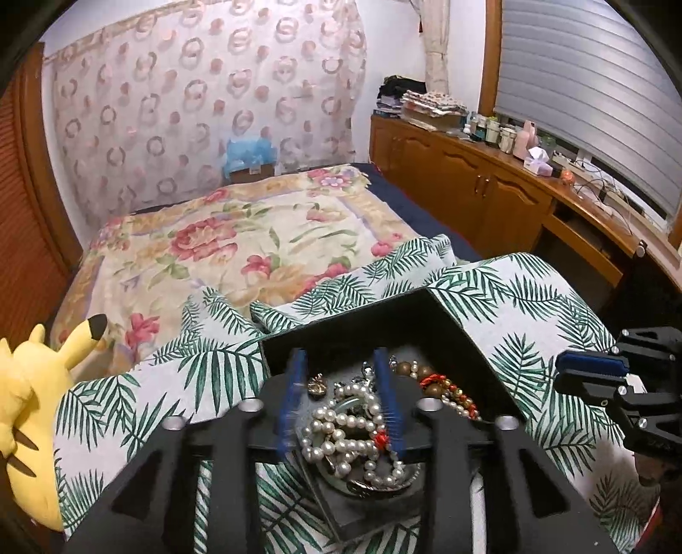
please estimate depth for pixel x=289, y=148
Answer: 168.1 cm
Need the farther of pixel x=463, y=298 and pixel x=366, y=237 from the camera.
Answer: Pixel x=366, y=237
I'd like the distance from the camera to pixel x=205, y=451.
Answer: 5.9 cm
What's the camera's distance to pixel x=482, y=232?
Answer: 124.2 cm
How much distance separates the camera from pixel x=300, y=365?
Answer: 10.9 cm
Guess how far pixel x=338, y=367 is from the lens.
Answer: 19.1 cm
